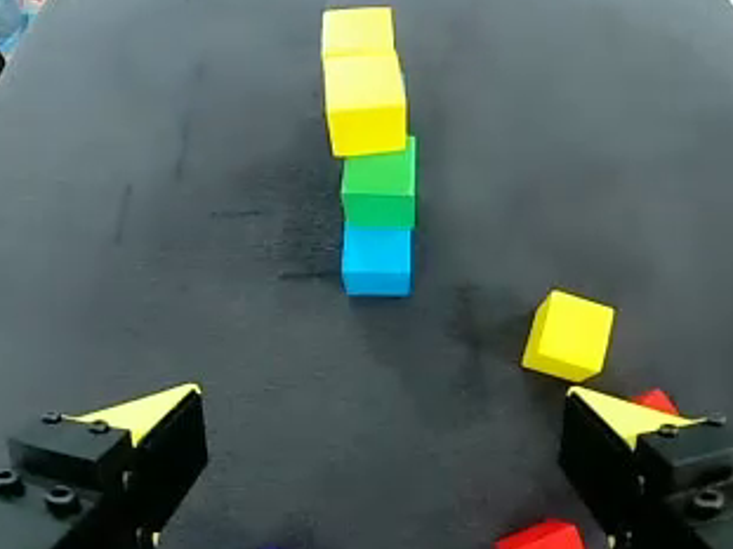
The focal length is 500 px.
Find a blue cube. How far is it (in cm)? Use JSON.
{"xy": [375, 255], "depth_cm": 21.8}
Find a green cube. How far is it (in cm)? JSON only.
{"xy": [375, 180], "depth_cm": 20.3}
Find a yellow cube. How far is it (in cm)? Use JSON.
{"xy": [571, 326], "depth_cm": 20.1}
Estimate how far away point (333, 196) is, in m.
0.269
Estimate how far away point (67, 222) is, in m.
0.267
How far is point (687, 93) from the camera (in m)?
0.303
